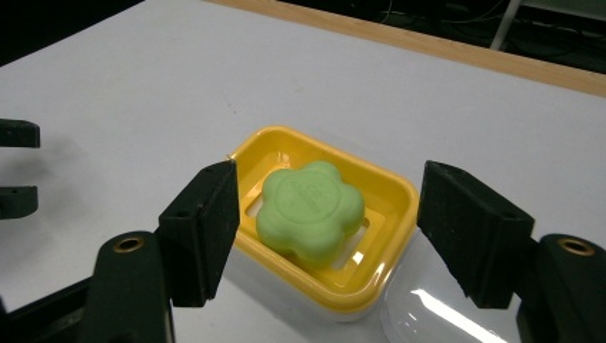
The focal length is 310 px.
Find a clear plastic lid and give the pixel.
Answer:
(429, 315)

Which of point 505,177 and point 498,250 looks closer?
point 498,250

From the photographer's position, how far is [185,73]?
14.30 inches

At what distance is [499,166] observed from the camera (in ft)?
0.797

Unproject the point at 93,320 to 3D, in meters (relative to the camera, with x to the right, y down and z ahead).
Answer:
(-0.033, 0.024, 0.049)

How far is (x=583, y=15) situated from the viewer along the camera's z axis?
1.200 metres

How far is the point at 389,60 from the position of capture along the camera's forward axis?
0.348 m

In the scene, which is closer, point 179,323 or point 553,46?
point 179,323

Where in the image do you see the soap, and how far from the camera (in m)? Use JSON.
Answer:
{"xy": [310, 207], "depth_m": 0.177}

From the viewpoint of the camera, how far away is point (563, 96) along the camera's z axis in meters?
0.290

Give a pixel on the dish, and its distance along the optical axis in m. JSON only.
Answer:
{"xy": [389, 193], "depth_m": 0.204}

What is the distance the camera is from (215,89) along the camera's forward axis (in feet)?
1.109

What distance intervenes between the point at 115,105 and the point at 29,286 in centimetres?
19.6

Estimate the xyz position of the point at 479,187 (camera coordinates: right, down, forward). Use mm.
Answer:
(47, 4, 81)

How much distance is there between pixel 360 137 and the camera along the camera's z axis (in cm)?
27.5

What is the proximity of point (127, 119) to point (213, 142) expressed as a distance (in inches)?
4.14

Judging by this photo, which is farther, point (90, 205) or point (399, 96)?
point (399, 96)

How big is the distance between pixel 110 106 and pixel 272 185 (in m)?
0.248

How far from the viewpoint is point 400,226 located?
17.6cm

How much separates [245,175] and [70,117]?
23.0 cm
